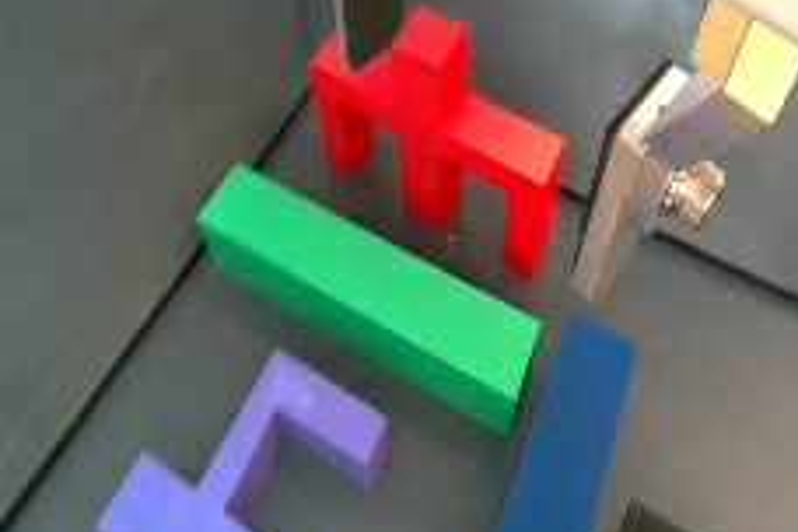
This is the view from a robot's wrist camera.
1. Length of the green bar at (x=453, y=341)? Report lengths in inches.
Roughly 7.8 in at its longest.
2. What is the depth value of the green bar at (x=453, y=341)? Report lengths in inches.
I'd say 11.1 in.
